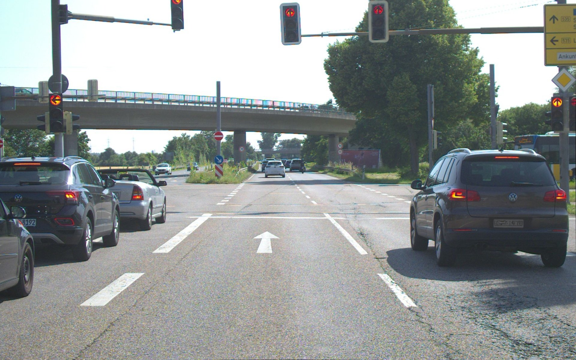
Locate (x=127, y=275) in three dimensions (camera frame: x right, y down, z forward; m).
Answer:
(-2.08, 1.29, 13.48)

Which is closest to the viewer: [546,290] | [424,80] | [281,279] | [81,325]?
[81,325]

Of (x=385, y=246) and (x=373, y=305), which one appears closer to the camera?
(x=373, y=305)

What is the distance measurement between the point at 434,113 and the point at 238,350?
68283 mm

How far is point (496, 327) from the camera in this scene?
31.1 feet

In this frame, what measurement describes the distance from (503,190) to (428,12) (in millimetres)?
63052

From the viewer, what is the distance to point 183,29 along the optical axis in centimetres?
3244

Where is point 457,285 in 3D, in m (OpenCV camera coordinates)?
(2.12, 1.35, 12.75)

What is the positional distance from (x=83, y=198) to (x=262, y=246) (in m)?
3.80

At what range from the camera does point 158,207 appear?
72.9 feet

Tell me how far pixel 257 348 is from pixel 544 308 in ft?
12.5

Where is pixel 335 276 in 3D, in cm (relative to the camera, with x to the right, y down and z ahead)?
(65, 129, 1331)

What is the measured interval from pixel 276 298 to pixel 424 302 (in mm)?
1589

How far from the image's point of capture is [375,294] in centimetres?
1154

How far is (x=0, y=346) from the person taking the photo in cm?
830

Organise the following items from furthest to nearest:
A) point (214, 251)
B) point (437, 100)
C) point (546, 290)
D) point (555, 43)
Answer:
point (437, 100) → point (555, 43) → point (214, 251) → point (546, 290)

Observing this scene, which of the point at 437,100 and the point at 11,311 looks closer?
the point at 11,311

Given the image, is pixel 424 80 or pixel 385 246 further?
pixel 424 80

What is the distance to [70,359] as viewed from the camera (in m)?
7.79

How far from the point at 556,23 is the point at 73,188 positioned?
22.7 m

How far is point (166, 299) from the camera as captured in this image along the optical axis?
439 inches

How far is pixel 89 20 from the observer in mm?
30016

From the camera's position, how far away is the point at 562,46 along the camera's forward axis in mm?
33491
